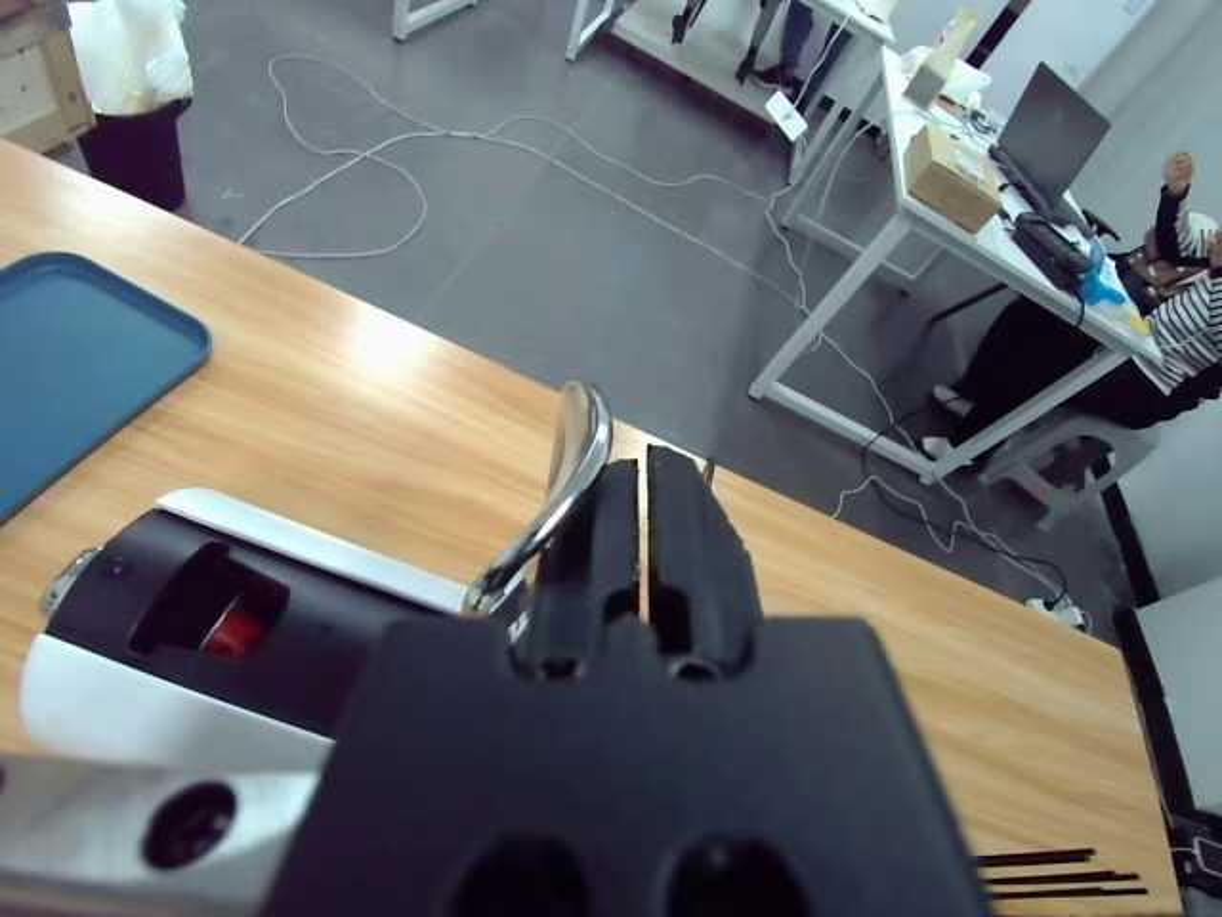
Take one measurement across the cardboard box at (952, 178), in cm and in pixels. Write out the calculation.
Real span ≈ 25.9 cm
Opposite edges: (907, 149), (999, 208)
Apparent span = √((999 - 907)² + (208 - 149)²) = 109 px
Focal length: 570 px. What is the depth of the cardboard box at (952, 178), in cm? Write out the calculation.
Depth = focal length × real span / apparent span = 570 × 25.9 / 109 = 135.4 cm
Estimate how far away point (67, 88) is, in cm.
95.7
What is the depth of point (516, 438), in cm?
53.6
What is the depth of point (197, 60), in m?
1.782
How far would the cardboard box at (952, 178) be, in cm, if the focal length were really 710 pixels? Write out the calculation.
Depth = focal length × real span / apparent span = 710 × 25.9 / 109 = 168.7 cm
